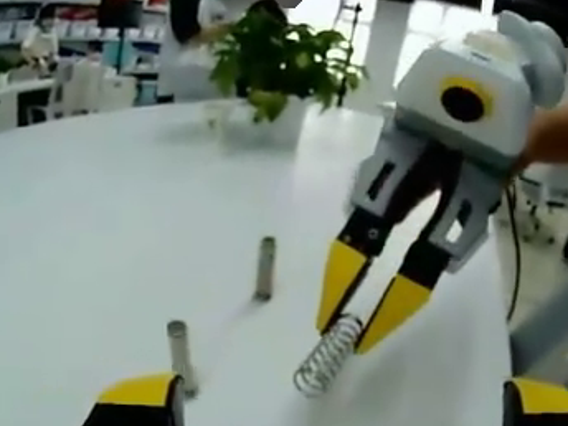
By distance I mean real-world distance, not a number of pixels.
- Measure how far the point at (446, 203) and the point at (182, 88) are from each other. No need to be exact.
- 141 cm.
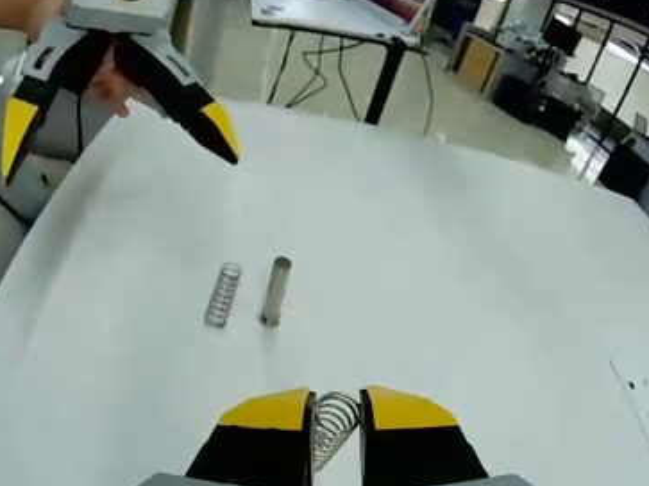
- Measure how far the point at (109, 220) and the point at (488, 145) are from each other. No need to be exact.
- 350 cm.
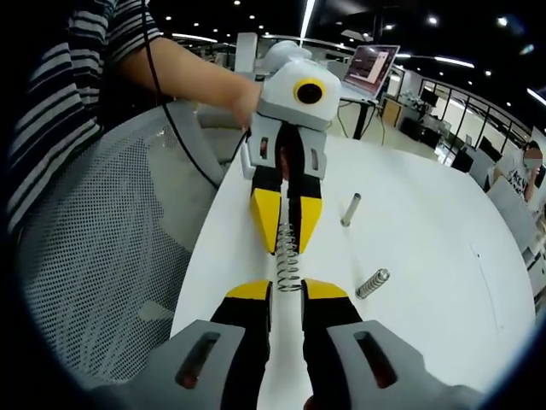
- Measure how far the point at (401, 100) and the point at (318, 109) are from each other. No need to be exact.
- 589 cm.
